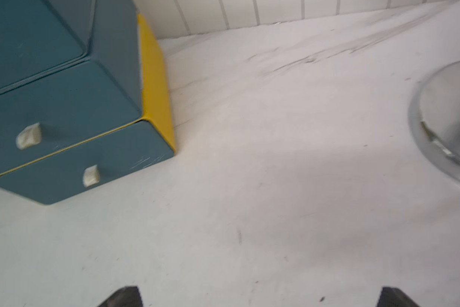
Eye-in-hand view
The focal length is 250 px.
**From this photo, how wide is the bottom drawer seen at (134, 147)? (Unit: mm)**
48 millimetres

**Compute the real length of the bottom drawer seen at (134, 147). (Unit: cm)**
18 centimetres

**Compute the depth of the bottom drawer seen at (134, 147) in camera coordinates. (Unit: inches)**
11 inches

